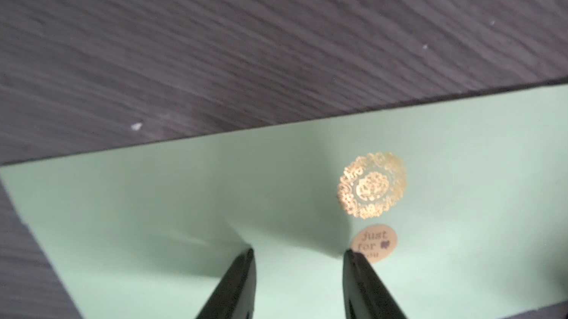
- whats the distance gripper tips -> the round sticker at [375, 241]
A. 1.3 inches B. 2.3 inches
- A
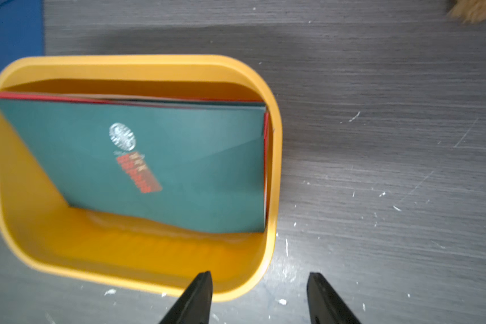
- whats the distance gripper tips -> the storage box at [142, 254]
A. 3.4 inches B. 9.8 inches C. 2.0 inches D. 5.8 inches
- D
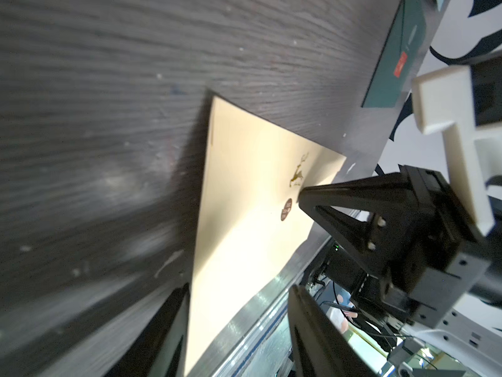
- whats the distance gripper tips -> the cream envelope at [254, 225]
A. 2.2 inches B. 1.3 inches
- A
